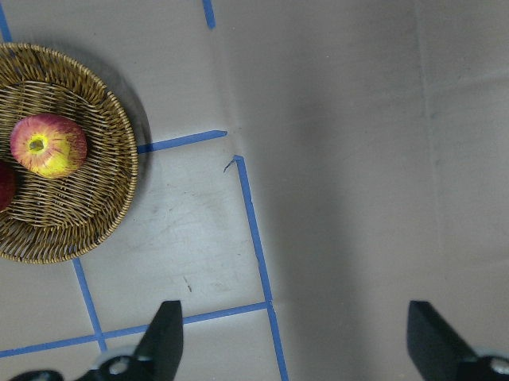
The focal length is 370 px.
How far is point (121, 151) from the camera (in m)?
0.445
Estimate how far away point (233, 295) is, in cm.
50.3
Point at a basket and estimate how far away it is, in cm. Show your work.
Pixel: (56, 220)
Endpoints: (68, 57), (68, 259)
Size in pixels = 259 − 57 = 202 px
Actual size ≈ 23.2 cm
Depth = focal length × actual size / size in pixels = 370 × 23.2 / 202 = 42.5 cm
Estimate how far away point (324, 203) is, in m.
0.477
